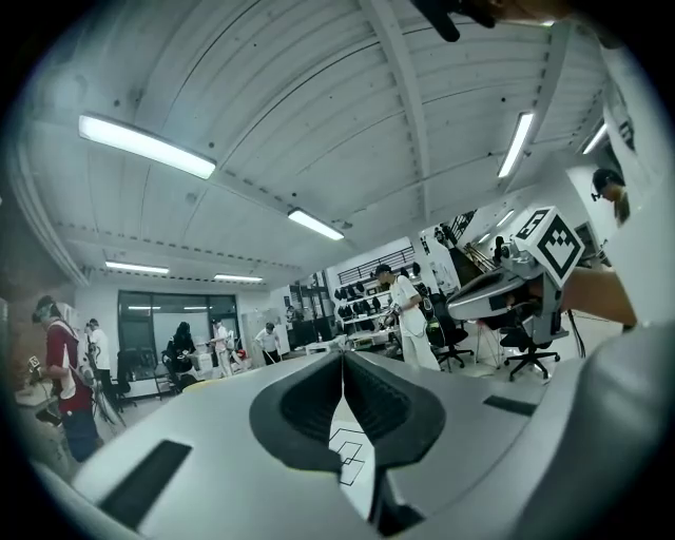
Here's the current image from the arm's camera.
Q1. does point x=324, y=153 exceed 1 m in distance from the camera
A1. yep

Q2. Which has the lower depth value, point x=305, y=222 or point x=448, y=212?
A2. point x=305, y=222

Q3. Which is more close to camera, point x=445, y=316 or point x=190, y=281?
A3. point x=445, y=316

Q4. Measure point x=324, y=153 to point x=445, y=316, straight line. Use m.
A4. 2.95

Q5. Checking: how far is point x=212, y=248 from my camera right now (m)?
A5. 2.62

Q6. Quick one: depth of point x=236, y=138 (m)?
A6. 1.06

